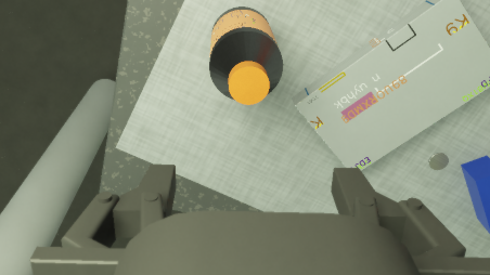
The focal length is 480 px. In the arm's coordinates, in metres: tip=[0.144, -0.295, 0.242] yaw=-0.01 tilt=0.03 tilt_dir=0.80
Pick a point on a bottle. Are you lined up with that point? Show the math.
Bottle: pixel (244, 55)
Going straight down, the gripper lands at: (236, 34)
Offset right in the picture ≈ 0.006 m
Offset up in the picture ≈ -0.011 m
Picture right, in the arm's axes = (cos(yaw), sin(yaw)) = (cos(-0.01), sin(-0.01)) = (1.000, -0.010)
Picture up, in the arm's axes = (-sin(yaw), cos(yaw)) = (0.010, 1.000)
Move = offset right · picture right + offset up · picture up = 0.006 · (1.000, -0.010) + (-0.011) · (0.010, 1.000) = (0.006, -0.011) m
Target = tip + move = (0.144, -0.295) + (0.006, -0.011) = (0.150, -0.306) m
Length of the move = √(0.006² + (-0.011)²) = 0.013 m
Lined up (within 0.02 m)? 0.013 < 0.02, so yes
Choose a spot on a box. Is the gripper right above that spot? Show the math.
Box: pixel (401, 81)
Going straight down, the gripper lands at: (236, 34)
Offset right in the picture ≈ 0.168 m
Offset up in the picture ≈ -0.066 m
Picture right, in the arm's axes = (cos(yaw), sin(yaw)) = (cos(-0.01), sin(-0.01)) = (1.000, -0.010)
Picture up, in the arm's axes = (-sin(yaw), cos(yaw)) = (0.010, 1.000)
Move = offset right · picture right + offset up · picture up = 0.168 · (1.000, -0.010) + (-0.066) · (0.010, 1.000) = (0.167, -0.068) m
Target = tip + move = (0.144, -0.295) + (0.167, -0.068) = (0.311, -0.363) m
Length of the move = √(0.167² + (-0.068)²) = 0.180 m
Lined up (within 0.02 m)? 0.180 ≥ 0.02, so no
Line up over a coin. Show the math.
Coin: pixel (438, 161)
Going straight down, the gripper lands at: (236, 34)
Offset right in the picture ≈ 0.231 m
Offset up in the picture ≈ -0.167 m
Picture right, in the arm's axes = (cos(yaw), sin(yaw)) = (cos(-0.01), sin(-0.01)) = (1.000, -0.010)
Picture up, in the arm's axes = (-sin(yaw), cos(yaw)) = (0.010, 1.000)
Move = offset right · picture right + offset up · picture up = 0.231 · (1.000, -0.010) + (-0.167) · (0.010, 1.000) = (0.229, -0.169) m
Target = tip + move = (0.144, -0.295) + (0.229, -0.169) = (0.373, -0.464) m
Length of the move = √(0.229² + (-0.169)²) = 0.285 m
Lined up already (within 0.02 m)? 0.285 ≥ 0.02, so no
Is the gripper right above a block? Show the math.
Block: pixel (489, 195)
Going straight down, the gripper lands at: (236, 34)
Offset right in the picture ≈ 0.275 m
Offset up in the picture ≈ -0.189 m
Picture right, in the arm's axes = (cos(yaw), sin(yaw)) = (cos(-0.01), sin(-0.01)) = (1.000, -0.010)
Picture up, in the arm's axes = (-sin(yaw), cos(yaw)) = (0.010, 1.000)
Move = offset right · picture right + offset up · picture up = 0.275 · (1.000, -0.010) + (-0.189) · (0.010, 1.000) = (0.273, -0.192) m
Target = tip + move = (0.144, -0.295) + (0.273, -0.192) = (0.417, -0.487) m
Length of the move = √(0.273² + (-0.192)²) = 0.334 m
Lined up (within 0.02 m)? 0.334 ≥ 0.02, so no
